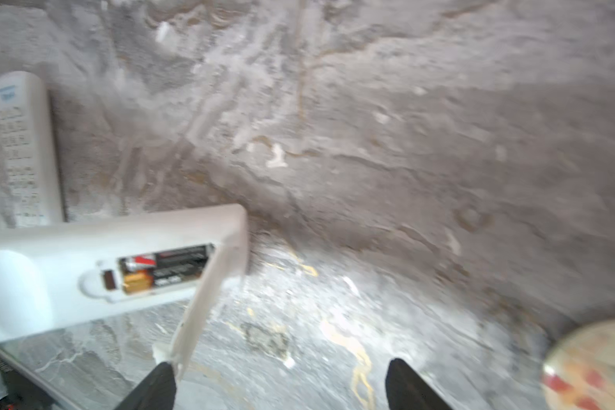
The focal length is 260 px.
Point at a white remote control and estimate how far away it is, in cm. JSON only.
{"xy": [18, 89], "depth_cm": 21.2}
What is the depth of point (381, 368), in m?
0.15
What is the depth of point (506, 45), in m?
0.11
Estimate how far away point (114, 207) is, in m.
0.22
